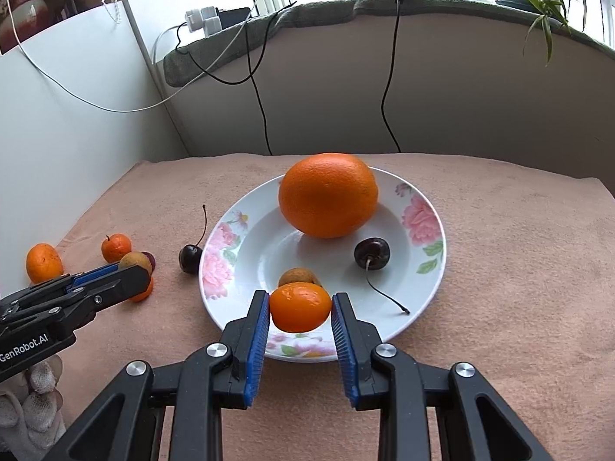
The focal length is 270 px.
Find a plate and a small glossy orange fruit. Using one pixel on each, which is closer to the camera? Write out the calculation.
Plate: at (434, 271), depth ≈ 14.5 cm
Small glossy orange fruit: at (301, 307), depth ≈ 11.1 cm
Depths: 11.1 < 14.5
Answer: small glossy orange fruit
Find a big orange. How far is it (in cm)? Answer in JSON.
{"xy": [328, 195], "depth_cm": 17.8}
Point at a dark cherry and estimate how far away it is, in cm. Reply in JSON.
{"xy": [372, 253], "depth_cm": 17.6}
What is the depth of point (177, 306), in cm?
21.2
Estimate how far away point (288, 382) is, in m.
0.146
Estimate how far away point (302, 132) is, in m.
0.458
